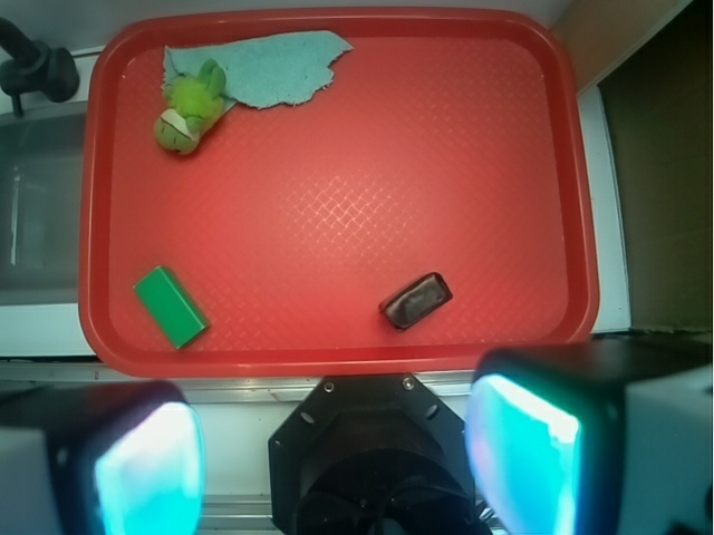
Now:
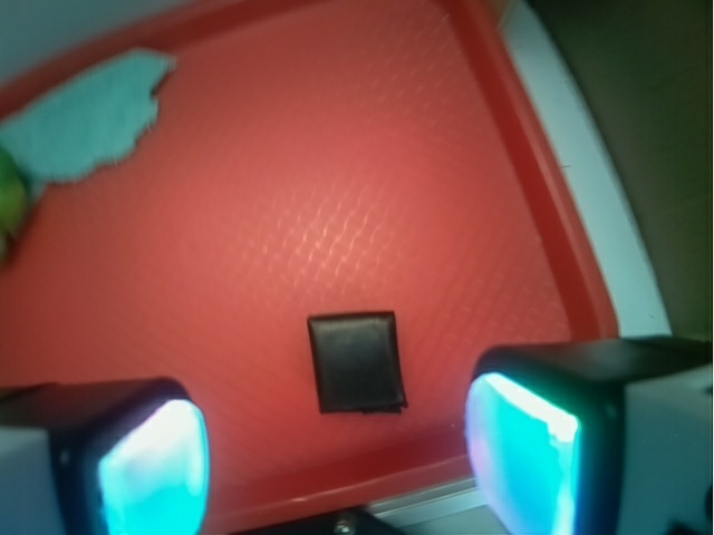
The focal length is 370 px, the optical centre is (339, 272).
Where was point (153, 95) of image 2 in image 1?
[330, 67]
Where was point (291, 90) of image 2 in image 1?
[429, 94]
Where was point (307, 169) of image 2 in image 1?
[427, 151]
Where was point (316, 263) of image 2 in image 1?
[419, 214]
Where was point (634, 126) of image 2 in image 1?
[642, 184]
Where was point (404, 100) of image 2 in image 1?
[501, 124]
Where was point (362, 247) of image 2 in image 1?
[451, 212]
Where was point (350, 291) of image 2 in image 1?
[437, 238]
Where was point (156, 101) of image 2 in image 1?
[332, 73]
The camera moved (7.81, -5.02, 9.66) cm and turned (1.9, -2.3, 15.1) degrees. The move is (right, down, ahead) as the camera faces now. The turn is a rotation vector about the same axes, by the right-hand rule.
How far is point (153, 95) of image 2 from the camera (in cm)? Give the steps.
Match in image 1: (330, 67)
Lens distortion: too large to triangulate
Estimated depth: about 22.5 cm
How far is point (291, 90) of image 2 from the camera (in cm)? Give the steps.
Match in image 1: (429, 94)
Lens distortion: small
With the camera's turn undone = (429, 94) rotated by (-1.9, 2.3, -15.1) degrees = (395, 88)
Parallax in x = 395 - 291 = 104 px
Pixels from centre = 395 - 339 = 56 px
Depth = (focal length * move right - pixels from centre * move ahead) / parallax = (370 * 7.81 - 56 * 9.66) / 104 = (2889.7 - 540.96) / 104 = 2348.74 / 104 = 22.6 cm
